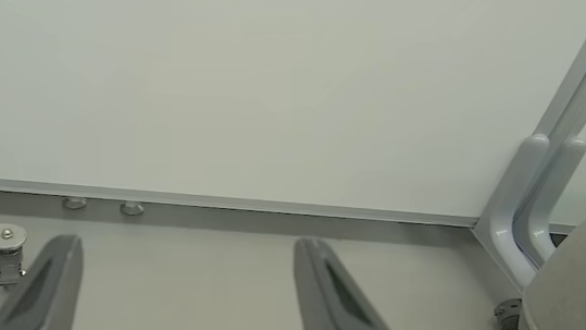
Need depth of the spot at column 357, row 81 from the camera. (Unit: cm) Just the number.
81.5
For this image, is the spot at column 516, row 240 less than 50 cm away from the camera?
no
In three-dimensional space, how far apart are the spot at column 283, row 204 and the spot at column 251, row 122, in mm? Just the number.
161
